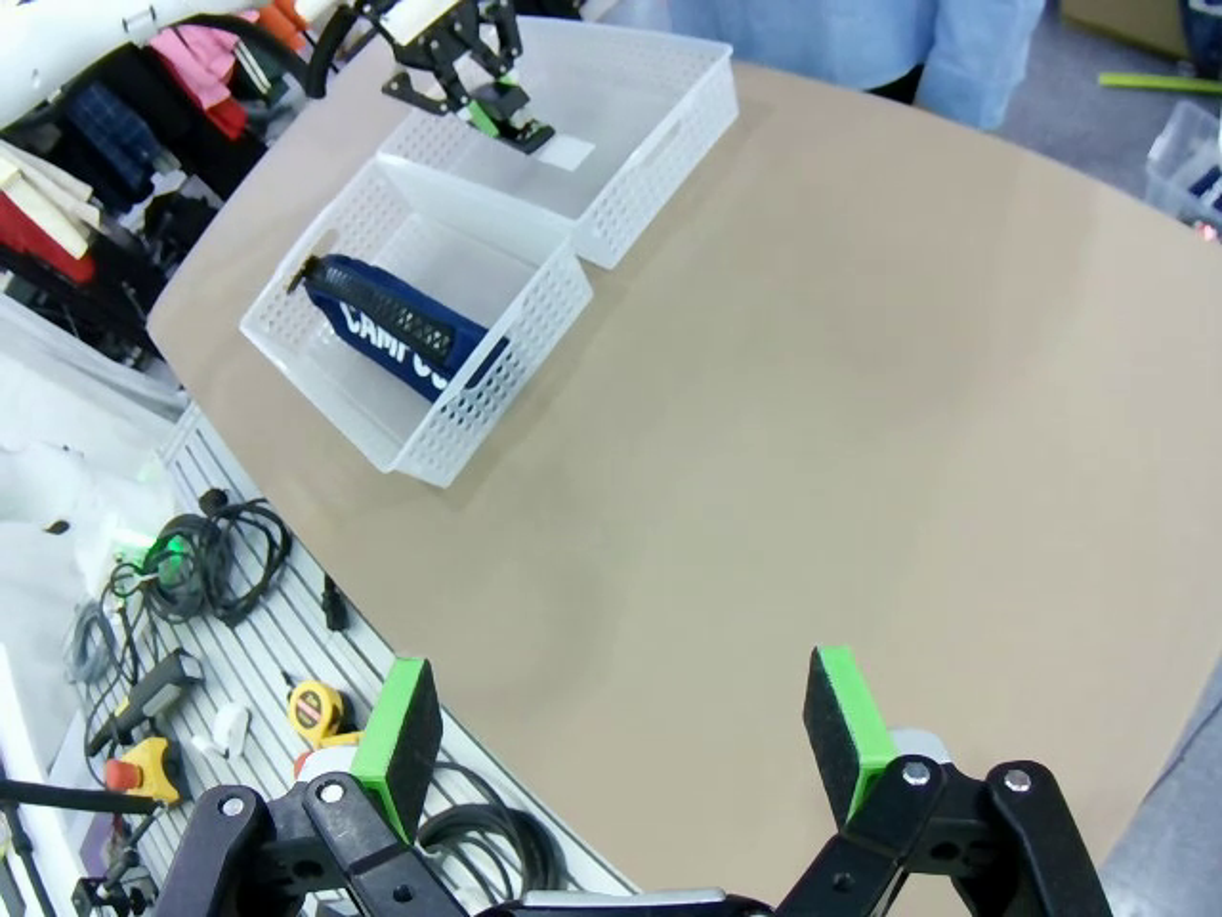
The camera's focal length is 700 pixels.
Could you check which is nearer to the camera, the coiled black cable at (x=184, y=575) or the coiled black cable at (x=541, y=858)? The coiled black cable at (x=541, y=858)
